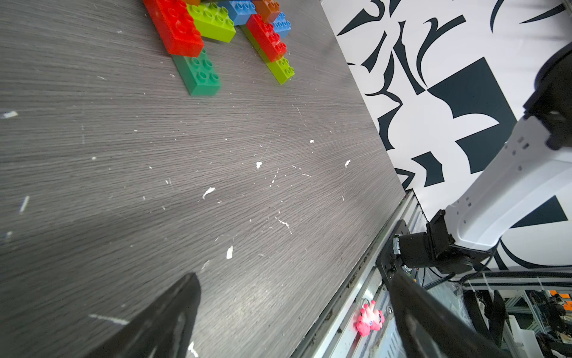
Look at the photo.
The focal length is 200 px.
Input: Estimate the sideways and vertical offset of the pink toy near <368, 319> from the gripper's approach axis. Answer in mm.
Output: 111 mm to the right; 218 mm down
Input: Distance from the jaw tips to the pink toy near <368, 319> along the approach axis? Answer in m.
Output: 0.104 m
